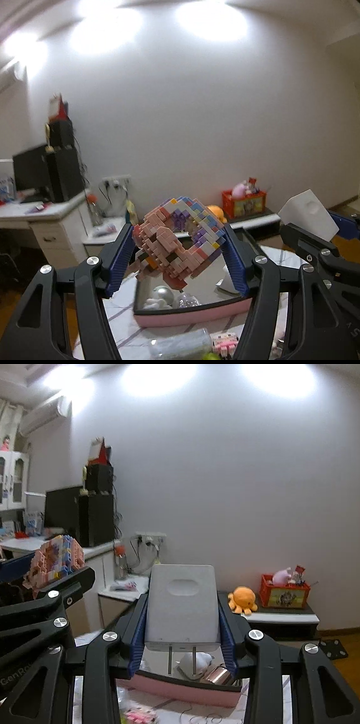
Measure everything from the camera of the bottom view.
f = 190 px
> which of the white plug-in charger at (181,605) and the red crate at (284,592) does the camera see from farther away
the red crate
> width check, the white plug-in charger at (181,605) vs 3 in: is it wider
no
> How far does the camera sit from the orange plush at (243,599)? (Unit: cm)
106.9 cm
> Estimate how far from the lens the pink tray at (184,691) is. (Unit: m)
0.239 m
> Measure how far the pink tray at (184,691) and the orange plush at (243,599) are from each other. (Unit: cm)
90.8 cm
